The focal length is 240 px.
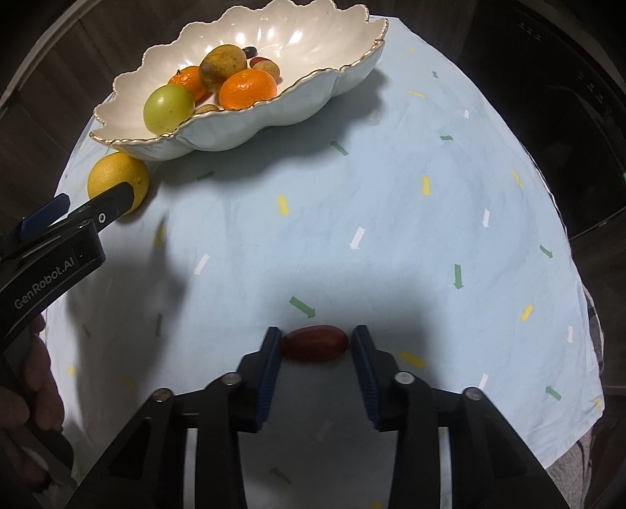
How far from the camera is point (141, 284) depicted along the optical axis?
5.44 inches

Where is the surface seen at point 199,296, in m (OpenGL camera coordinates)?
(-0.072, -0.016, -0.134)

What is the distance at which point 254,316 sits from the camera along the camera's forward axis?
13.0 cm

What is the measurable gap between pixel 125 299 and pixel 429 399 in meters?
0.19

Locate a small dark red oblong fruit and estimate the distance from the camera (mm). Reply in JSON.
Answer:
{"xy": [315, 343], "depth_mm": 112}

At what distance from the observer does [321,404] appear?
115 millimetres

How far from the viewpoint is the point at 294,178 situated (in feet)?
0.49

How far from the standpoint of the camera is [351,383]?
118 millimetres

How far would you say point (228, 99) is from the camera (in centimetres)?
13.9

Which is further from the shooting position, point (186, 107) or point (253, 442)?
point (186, 107)

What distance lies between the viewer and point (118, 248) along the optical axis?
14.7 cm

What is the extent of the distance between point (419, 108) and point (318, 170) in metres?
0.12

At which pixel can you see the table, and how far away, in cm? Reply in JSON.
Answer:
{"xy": [391, 219], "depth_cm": 14.0}

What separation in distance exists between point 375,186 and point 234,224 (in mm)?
93

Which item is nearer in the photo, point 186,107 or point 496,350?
point 496,350

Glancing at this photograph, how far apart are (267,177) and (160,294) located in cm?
10.6

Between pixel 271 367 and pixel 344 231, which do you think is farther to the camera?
pixel 344 231

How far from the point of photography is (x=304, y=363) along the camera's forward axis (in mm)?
122

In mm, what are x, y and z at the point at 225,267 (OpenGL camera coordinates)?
(-55, 2, -138)
